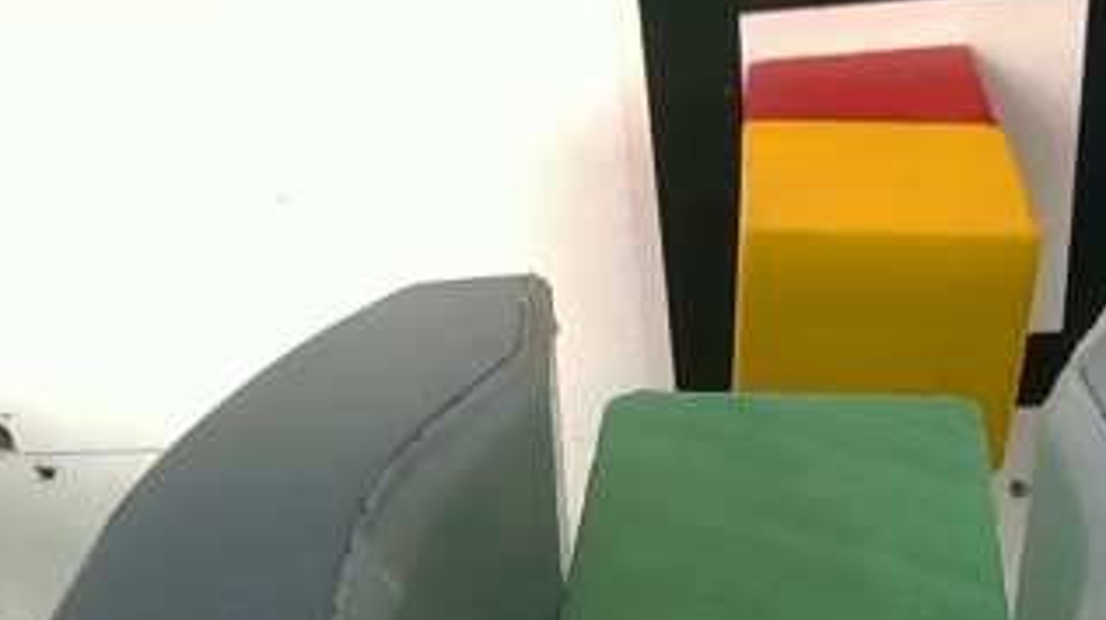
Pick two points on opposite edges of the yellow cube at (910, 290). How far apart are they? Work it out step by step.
True size ≈ 3.9 cm
Edges: (741, 285), (1032, 295)
Apparent size = √((1032 - 741)² + (295 - 285)²) = 291 px
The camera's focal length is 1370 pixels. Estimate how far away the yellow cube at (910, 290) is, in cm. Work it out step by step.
Depth = focal length × true size / apparent size = 1370 × 3.9 / 291 = 18.4 cm
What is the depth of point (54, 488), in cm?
33.4
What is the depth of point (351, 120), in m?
0.270
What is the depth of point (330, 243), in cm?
28.6
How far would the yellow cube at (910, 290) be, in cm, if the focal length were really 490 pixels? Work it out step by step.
Depth = focal length × true size / apparent size = 490 × 3.9 / 291 = 6.6 cm
